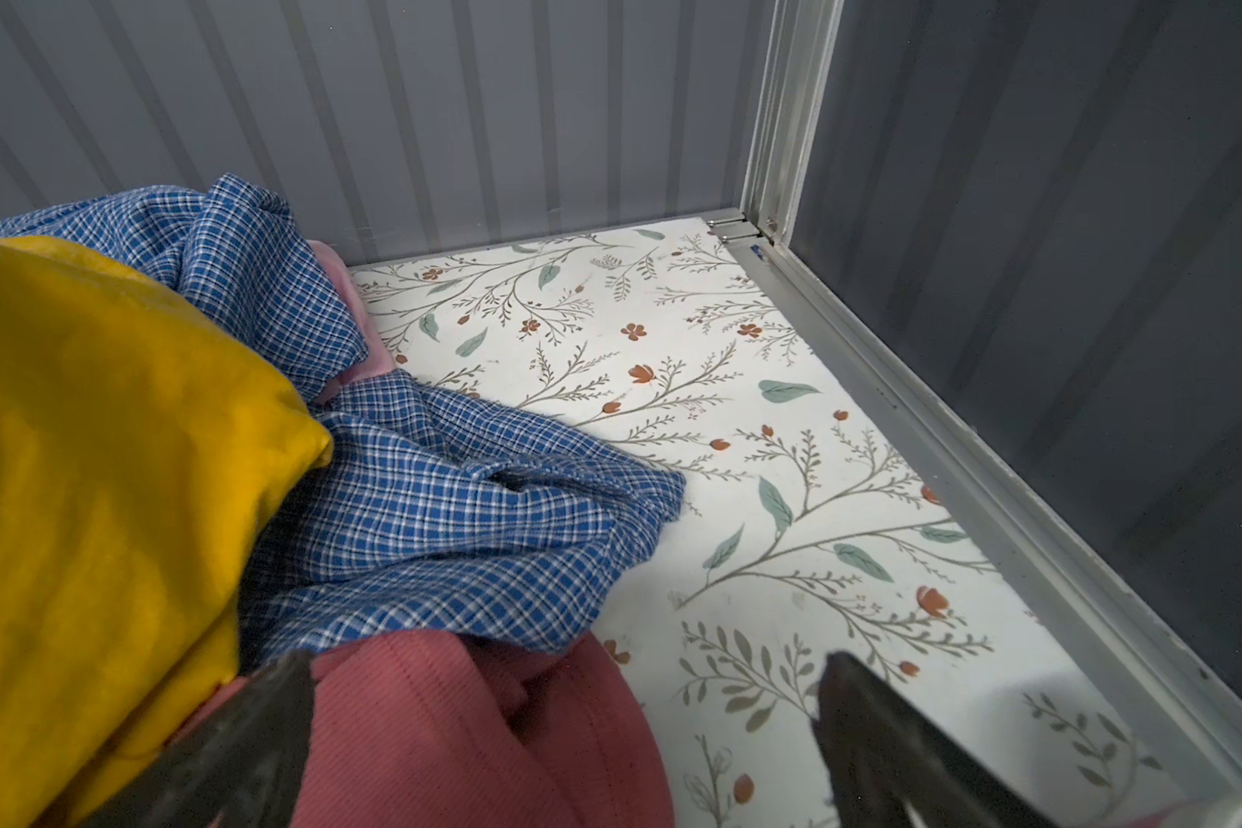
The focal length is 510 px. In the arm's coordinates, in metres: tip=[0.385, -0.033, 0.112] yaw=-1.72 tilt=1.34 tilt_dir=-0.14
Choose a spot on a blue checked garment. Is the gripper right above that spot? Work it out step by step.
Blue checked garment: pixel (475, 521)
Where the gripper would land: (575, 800)
Error right in the image ≈ -0.032 m
Error up in the image ≈ 0.066 m
Image right, in the arm's axes = (cos(yaw), sin(yaw)) = (cos(-1.72), sin(-1.72)) = (-0.149, -0.989)
Image up, in the arm's axes = (-sin(yaw), cos(yaw)) = (0.989, -0.149)
Move = error right × image right + error up × image up = -0.032 × (-0.149, -0.989) + 0.066 × (0.989, -0.149) = (0.070, 0.022) m
Target = tip + move = (0.385, -0.033) + (0.070, 0.022) = (0.455, -0.011) m
Distance to move = √(0.070² + 0.022²) = 0.073 m
Lined up (within 0.02 m)? 0.073 ≥ 0.02, so no
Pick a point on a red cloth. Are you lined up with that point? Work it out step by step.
Red cloth: pixel (475, 744)
Where the gripper would land: (575, 800)
Error right in the image ≈ -0.028 m
Error up in the image ≈ 0.010 m
Image right, in the arm's axes = (cos(yaw), sin(yaw)) = (cos(-1.72), sin(-1.72)) = (-0.149, -0.989)
Image up, in the arm's axes = (-sin(yaw), cos(yaw)) = (0.989, -0.149)
Move = error right × image right + error up × image up = -0.028 × (-0.149, -0.989) + 0.010 × (0.989, -0.149) = (0.014, 0.026) m
Target = tip + move = (0.385, -0.033) + (0.014, 0.026) = (0.399, -0.007) m
Distance to move = √(0.014² + 0.026²) = 0.030 m
Lined up (within 0.02 m)? 0.030 ≥ 0.02, so no
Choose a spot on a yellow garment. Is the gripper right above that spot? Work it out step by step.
Yellow garment: pixel (93, 449)
Where the gripper would land: (575, 800)
Error right in the image ≈ -0.104 m
Error up in the image ≈ 0.040 m
Image right, in the arm's axes = (cos(yaw), sin(yaw)) = (cos(-1.72), sin(-1.72)) = (-0.149, -0.989)
Image up, in the arm's axes = (-sin(yaw), cos(yaw)) = (0.989, -0.149)
Move = error right × image right + error up × image up = -0.104 × (-0.149, -0.989) + 0.040 × (0.989, -0.149) = (0.055, 0.097) m
Target = tip + move = (0.385, -0.033) + (0.055, 0.097) = (0.440, 0.064) m
Distance to move = √(0.055² + 0.097²) = 0.112 m
Lined up (within 0.02 m)? 0.112 ≥ 0.02, so no
